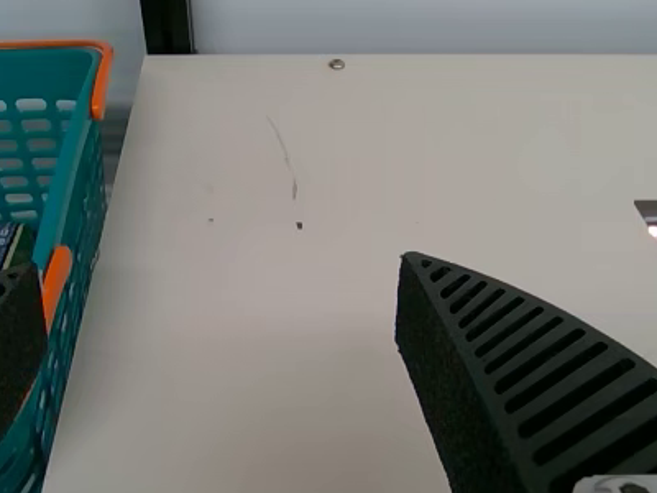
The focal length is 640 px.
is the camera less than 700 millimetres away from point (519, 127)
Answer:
Yes
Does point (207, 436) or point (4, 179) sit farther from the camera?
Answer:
Point (4, 179)
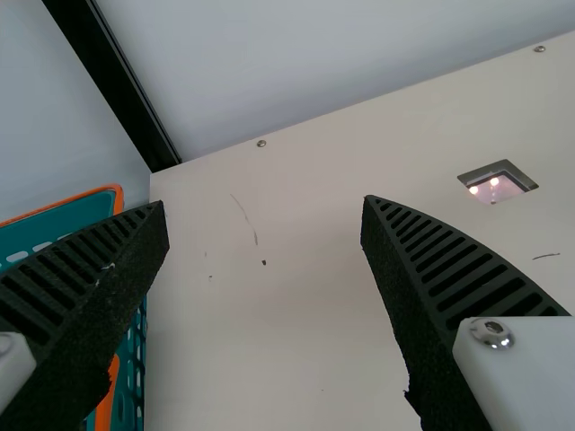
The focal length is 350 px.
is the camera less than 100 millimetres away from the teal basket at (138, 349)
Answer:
No
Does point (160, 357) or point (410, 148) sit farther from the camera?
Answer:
Point (410, 148)
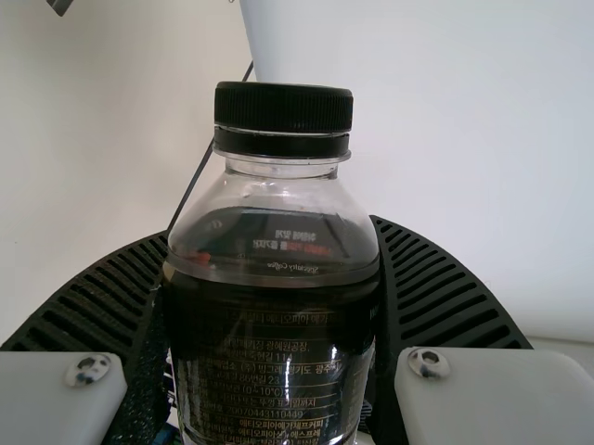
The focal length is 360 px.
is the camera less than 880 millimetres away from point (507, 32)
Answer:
Yes
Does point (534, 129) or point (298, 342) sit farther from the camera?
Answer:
Point (534, 129)
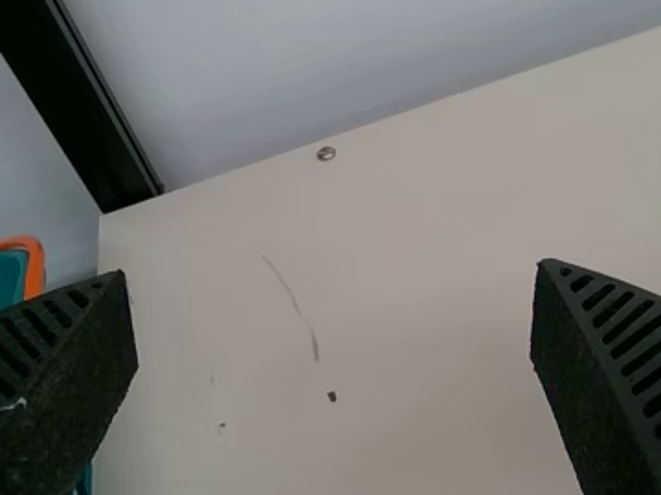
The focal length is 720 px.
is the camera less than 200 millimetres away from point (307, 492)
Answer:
No
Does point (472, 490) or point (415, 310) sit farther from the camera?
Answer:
Point (415, 310)
